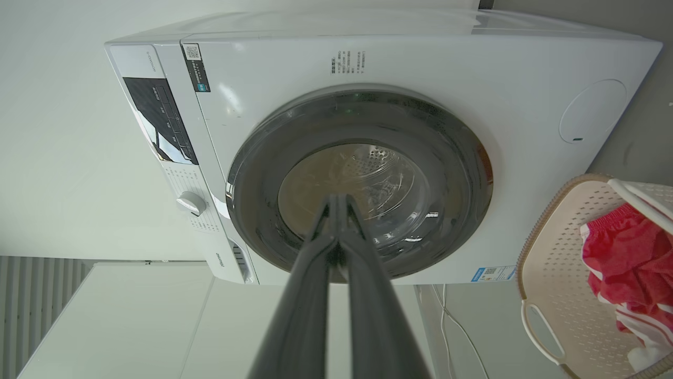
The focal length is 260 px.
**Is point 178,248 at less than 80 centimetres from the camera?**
no

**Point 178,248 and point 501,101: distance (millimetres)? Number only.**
1824

